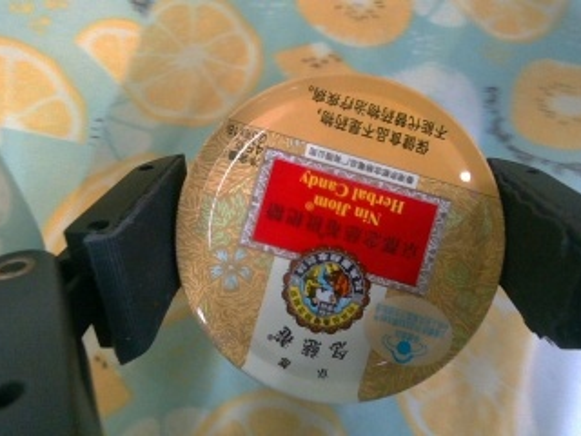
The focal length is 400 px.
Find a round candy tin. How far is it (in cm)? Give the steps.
Position in the image: (340, 237)
Edges: (179, 249), (502, 228)
Apparent size = √((502 - 179)² + (249 - 228)²) = 324 px
Actual size ≈ 6.4 cm
Depth = focal length · actual size / apparent size = 400 · 6.4 / 324 = 7.9 cm
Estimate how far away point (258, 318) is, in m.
0.08
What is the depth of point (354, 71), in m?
0.14
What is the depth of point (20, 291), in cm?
5.8
